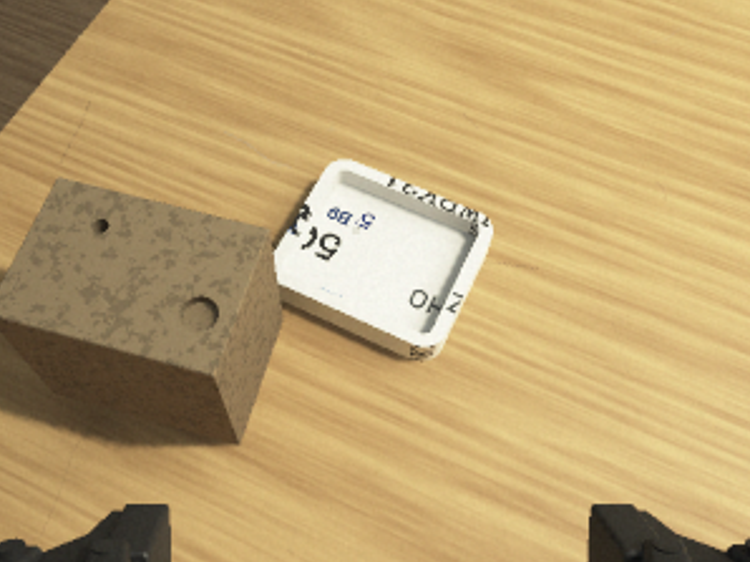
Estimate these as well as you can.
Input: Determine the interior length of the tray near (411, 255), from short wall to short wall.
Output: 7 cm
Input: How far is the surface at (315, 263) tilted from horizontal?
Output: 0 deg
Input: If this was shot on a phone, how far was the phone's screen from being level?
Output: 27 deg
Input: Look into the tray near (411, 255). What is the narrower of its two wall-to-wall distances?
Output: 6 cm
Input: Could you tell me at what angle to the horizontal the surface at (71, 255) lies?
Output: 0 deg
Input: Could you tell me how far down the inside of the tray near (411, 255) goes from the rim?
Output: 1 cm
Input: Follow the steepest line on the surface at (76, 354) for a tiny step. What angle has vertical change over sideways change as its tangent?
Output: 90 deg
